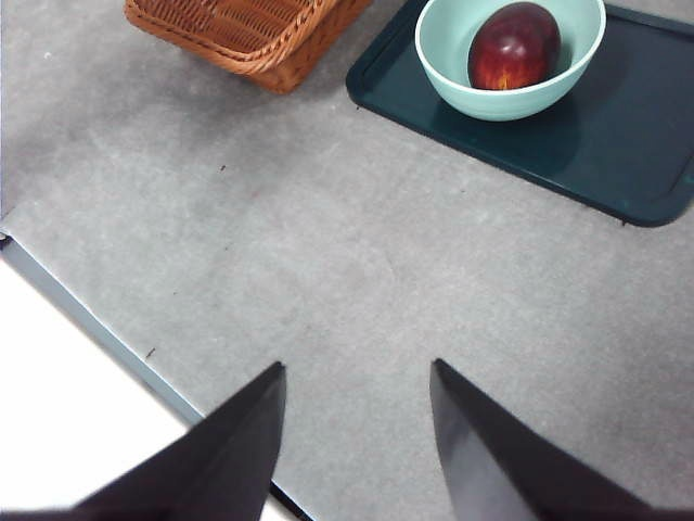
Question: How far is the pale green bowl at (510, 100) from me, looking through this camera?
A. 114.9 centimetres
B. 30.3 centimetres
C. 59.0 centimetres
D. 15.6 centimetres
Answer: B

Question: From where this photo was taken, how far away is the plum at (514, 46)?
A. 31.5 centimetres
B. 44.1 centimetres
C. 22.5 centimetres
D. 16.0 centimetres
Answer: A

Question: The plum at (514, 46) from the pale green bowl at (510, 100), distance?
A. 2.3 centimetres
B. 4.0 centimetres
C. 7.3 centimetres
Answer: B

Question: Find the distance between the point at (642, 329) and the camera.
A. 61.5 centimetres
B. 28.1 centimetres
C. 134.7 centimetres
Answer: B

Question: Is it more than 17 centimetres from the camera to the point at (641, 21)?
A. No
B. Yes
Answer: B

